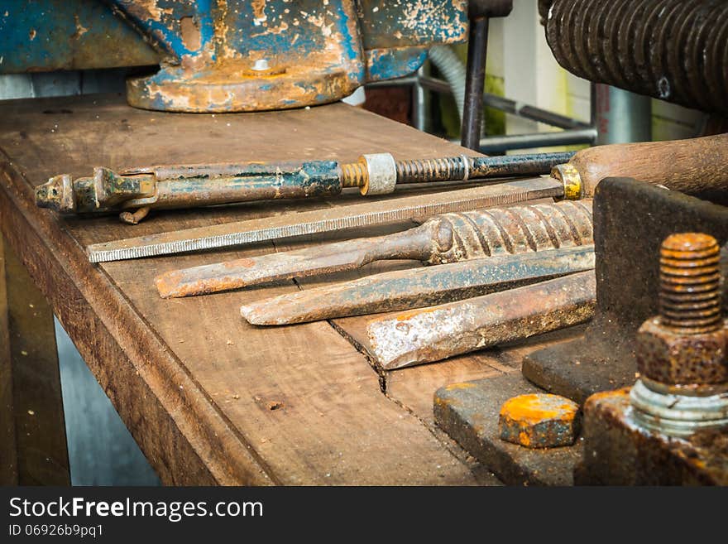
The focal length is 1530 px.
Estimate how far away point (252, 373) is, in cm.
85.4
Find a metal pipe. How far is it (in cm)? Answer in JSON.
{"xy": [538, 140], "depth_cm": 214.6}
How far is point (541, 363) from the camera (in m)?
0.807
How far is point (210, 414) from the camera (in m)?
0.817
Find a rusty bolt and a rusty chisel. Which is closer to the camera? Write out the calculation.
Rusty bolt: pixel (538, 421), depth ≈ 75.4 cm
Rusty chisel: pixel (403, 247), depth ≈ 95.8 cm
Depths: 75.4 < 95.8
Answer: rusty bolt
